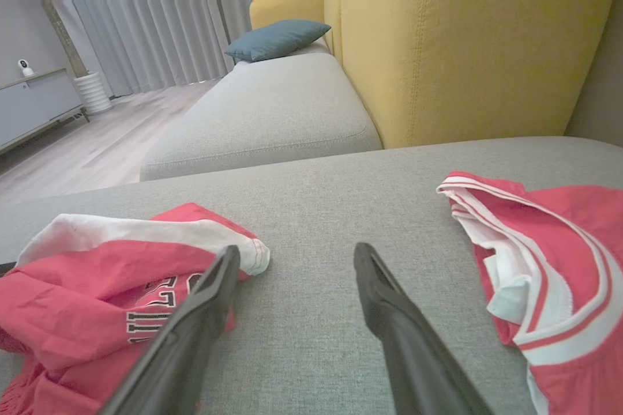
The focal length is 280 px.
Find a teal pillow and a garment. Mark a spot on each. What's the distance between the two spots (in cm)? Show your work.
Teal pillow: pixel (281, 38), depth: about 145.6 cm
Garment: pixel (93, 289), depth: about 16.1 cm
Offset in the image plane: about 103.4 cm
Depth offset = 145.6 - 16.1 = 129.5 cm
Straight-line distance = sqrt(offset in the image plane^2 + depth offset^2) = sqrt(103.4^2 + 129.5^2) = 165.7 cm
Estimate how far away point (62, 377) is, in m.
0.14
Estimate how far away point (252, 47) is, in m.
1.46
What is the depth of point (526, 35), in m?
0.40
